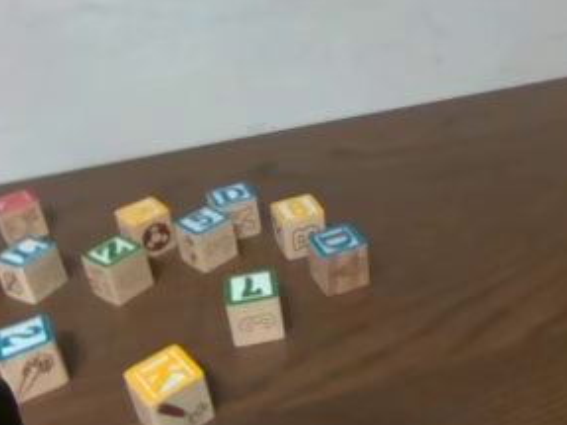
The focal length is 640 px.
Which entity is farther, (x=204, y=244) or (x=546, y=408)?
(x=204, y=244)

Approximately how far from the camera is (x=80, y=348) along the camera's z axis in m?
0.390

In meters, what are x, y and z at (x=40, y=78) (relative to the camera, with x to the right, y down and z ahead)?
(-0.209, -0.117, 0.572)

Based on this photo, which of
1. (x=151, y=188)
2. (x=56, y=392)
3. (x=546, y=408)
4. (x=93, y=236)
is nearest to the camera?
(x=546, y=408)

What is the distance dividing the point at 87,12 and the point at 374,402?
412 millimetres

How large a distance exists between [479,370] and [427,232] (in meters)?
0.137

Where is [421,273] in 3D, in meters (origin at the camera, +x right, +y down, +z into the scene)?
(0.089, 0.039, 0.407)

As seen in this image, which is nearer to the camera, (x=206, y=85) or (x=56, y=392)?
(x=56, y=392)

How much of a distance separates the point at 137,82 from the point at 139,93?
0.44 inches

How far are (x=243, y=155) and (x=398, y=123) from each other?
0.154 metres

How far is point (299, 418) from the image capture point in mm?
319

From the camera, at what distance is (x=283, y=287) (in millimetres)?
414

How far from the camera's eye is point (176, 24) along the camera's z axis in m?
0.573

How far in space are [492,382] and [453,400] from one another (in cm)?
2.4

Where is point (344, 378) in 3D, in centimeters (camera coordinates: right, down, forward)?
(3.3, 8.8, 33.8)

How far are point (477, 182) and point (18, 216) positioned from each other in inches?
13.86

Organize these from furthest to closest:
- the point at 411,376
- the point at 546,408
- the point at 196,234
the point at 196,234 > the point at 411,376 > the point at 546,408

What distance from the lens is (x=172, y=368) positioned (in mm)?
319

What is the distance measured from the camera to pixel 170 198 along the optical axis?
543mm

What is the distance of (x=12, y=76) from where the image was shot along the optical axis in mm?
567

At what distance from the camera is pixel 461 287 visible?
38.9 cm

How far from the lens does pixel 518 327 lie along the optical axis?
0.352 metres

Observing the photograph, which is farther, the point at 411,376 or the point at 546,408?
the point at 411,376
